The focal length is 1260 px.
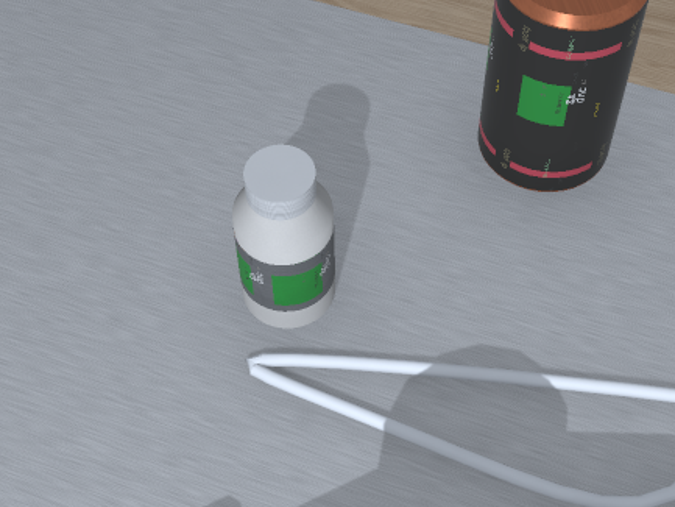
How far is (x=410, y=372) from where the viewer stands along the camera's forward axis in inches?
22.24

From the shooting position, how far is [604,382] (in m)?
0.558

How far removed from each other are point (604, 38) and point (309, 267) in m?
0.159

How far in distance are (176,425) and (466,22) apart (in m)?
1.339

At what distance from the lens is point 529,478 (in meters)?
0.534

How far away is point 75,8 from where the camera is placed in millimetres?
700

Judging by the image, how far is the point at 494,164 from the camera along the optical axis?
2.043 ft

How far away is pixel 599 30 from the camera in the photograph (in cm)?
52.7

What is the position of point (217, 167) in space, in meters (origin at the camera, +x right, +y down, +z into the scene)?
(-0.061, -0.043, 0.636)

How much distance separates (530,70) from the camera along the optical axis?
554 millimetres

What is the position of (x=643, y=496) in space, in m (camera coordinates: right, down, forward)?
(0.128, 0.102, 0.529)

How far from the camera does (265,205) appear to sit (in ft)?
1.694

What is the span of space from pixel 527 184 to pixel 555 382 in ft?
0.355

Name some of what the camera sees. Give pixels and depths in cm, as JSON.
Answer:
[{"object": "can", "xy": [560, 53], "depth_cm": 53.9}, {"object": "bottle", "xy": [284, 239], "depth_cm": 52.9}]
